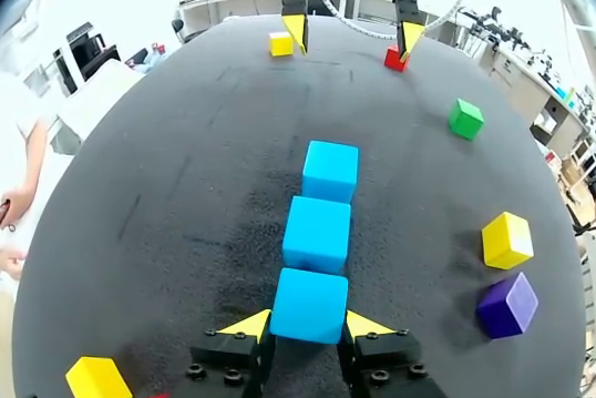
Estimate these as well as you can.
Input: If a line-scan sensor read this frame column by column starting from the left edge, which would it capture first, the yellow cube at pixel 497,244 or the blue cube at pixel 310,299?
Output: the blue cube
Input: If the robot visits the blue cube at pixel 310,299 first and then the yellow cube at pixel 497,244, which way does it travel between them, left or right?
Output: right
